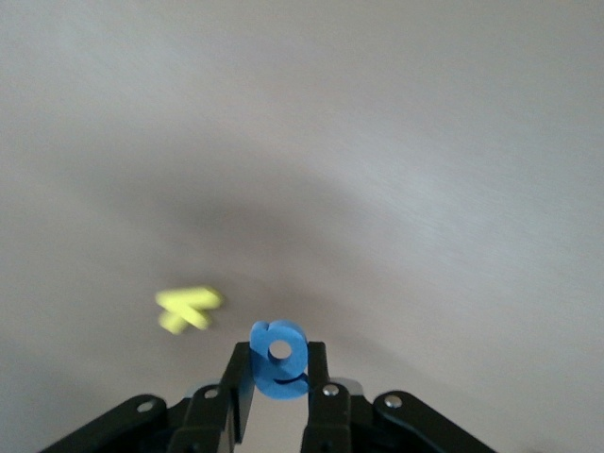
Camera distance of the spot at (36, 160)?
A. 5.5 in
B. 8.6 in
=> B.
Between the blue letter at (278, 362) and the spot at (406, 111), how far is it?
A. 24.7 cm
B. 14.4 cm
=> B.
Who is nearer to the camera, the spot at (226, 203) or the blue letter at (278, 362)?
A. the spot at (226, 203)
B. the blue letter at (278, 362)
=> B.
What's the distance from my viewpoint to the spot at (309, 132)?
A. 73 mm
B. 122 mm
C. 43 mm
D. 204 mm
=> D.
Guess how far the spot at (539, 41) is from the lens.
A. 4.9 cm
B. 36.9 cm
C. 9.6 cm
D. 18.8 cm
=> D.
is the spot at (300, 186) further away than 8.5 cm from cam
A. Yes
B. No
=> A.
